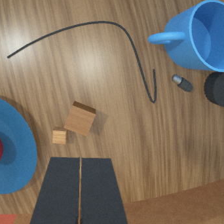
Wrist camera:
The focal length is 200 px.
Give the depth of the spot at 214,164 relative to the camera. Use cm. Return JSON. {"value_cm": 34.1}
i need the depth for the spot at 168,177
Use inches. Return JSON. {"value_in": 13.2}
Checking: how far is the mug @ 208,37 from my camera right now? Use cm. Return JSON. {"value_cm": 28.2}
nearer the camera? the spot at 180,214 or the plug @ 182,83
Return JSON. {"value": "plug @ 182,83"}
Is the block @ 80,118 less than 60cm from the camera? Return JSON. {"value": true}
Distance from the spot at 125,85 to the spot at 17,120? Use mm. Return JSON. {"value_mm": 169}
